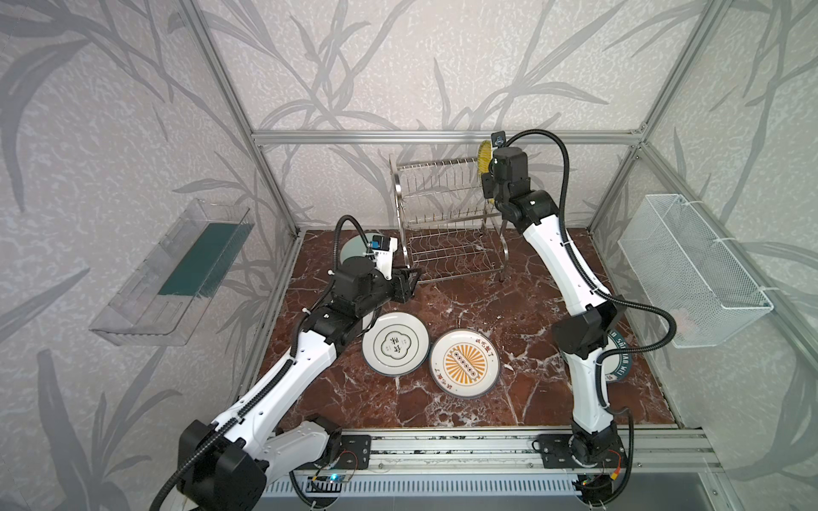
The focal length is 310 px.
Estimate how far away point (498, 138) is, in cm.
67.7
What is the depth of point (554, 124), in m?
0.970
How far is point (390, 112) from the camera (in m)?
0.932
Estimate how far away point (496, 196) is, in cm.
65.4
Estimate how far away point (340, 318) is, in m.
0.555
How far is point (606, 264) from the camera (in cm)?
118.1
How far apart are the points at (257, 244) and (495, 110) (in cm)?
87.3
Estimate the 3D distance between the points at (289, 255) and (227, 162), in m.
0.422
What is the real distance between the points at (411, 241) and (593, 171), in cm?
68.3
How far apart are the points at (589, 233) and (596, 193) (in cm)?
17.4
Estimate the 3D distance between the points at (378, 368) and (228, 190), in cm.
65.9
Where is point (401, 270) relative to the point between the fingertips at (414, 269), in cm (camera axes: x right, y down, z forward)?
-2.4, -0.2, -8.1
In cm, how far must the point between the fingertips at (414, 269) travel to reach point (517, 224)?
26.9
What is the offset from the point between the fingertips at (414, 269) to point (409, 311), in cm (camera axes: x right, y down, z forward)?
-2.9, 14.3, 24.6
